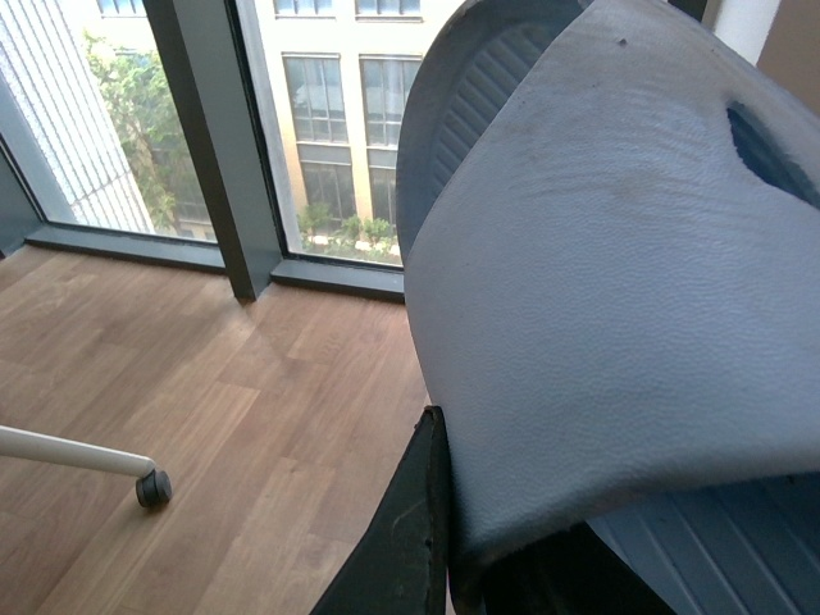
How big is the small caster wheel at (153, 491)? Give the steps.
Real size ~ 4.9 cm
Endpoints: (148, 474), (158, 504)
Apparent size = sqrt((158 - 148)**2 + (504 - 474)**2) = 32 px
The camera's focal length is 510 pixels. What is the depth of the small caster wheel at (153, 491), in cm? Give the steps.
Distance from the camera = focal length * real size / apparent size = 510 * 4.9 / 32 = 78.1 cm
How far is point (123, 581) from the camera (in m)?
0.722
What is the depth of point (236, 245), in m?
1.238
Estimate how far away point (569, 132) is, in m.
0.085
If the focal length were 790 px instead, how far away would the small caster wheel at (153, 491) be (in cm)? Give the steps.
Distance from the camera = focal length * real size / apparent size = 790 * 4.9 / 32 = 121.0 cm
